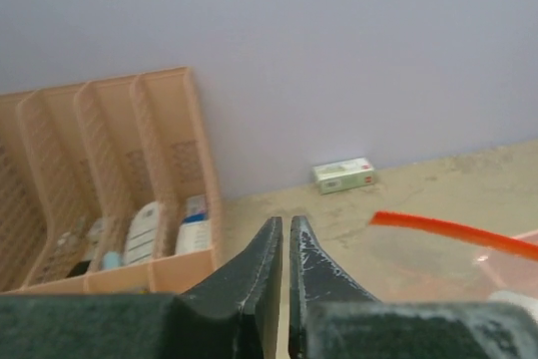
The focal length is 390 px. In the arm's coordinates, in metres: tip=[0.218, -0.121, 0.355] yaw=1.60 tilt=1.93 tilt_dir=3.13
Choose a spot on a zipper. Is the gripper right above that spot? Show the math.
Zipper: pixel (465, 233)
Spot straight below the gripper: below the picture
Error right in the picture ≈ 0.116 m
Error up in the picture ≈ 0.110 m
Picture right, in the arm's axes = (cos(yaw), sin(yaw)) = (cos(1.60), sin(1.60)) = (-0.029, 1.000)
Picture up, in the arm's axes = (-sin(yaw), cos(yaw)) = (-1.000, -0.029)
Move = error right × picture right + error up × picture up = 0.116 × (-0.029, 1.000) + 0.110 × (-1.000, -0.029) = (-0.113, 0.113) m
New position = tip + move = (0.218, -0.121) + (-0.113, 0.113) = (0.105, -0.008) m
Distance to move = √((-0.113)² + 0.113²) = 0.160 m
Lined up (within 0.02 m)? 0.160 ≥ 0.02, so no
